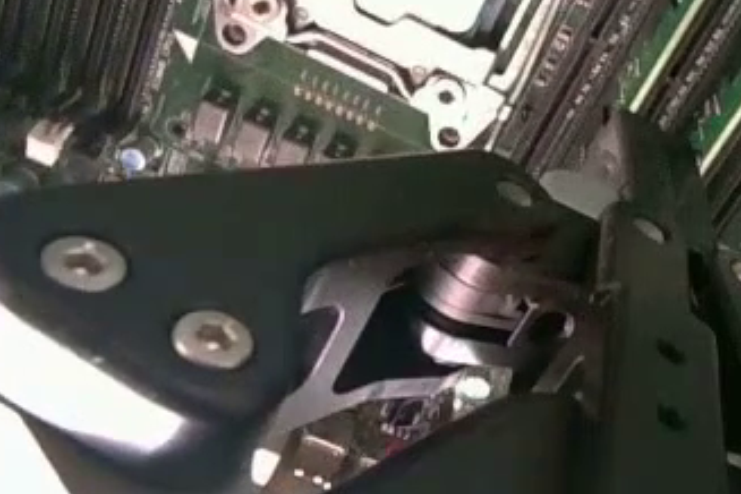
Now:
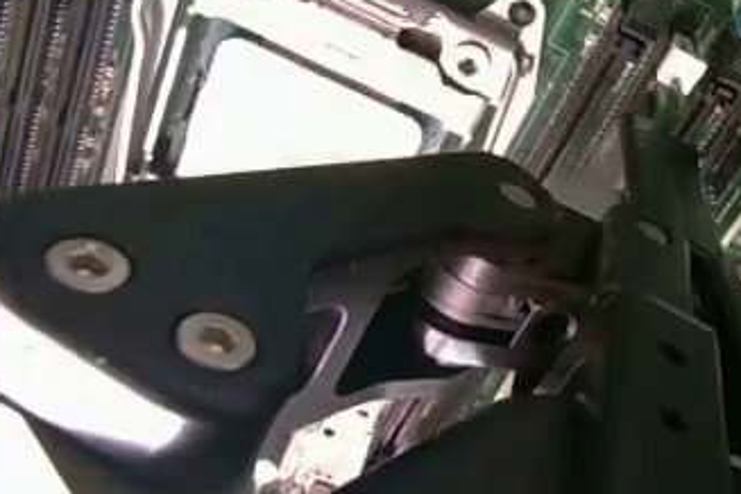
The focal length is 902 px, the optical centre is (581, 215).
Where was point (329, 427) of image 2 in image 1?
hidden
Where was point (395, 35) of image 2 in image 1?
out of view
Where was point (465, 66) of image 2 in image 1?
out of view
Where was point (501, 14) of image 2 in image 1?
out of view
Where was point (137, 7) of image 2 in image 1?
out of view
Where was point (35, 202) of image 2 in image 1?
on the gripper
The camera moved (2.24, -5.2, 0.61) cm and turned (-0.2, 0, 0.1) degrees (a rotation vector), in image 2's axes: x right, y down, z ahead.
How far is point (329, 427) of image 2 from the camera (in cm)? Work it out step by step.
In image 1: hidden, so can't triangulate
Estimated depth ≈ 23.2 cm
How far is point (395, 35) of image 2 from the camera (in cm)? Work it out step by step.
In image 1: out of view, so can't triangulate
Estimated depth ≈ 17.3 cm
